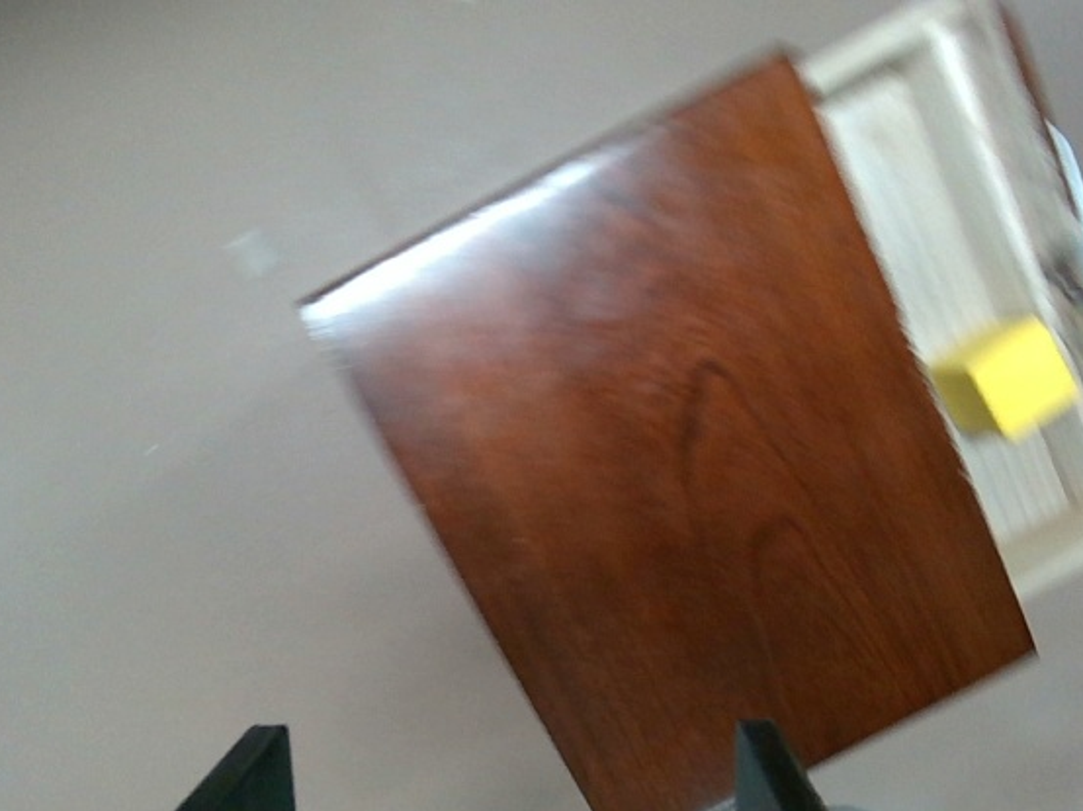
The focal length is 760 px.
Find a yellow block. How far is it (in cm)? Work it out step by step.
Pixel: (1005, 382)
Opposite edges: (979, 337), (1032, 429)
Size in the image = √((1032 - 979)² + (429 - 337)²) = 106 px
True size ≈ 6.0 cm
Distance from the camera = focal length × true size / size in the image = 760 × 6.0 / 106 = 43.0 cm
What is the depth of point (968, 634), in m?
0.399
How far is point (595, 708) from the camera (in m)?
0.396
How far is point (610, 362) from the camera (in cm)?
36.3
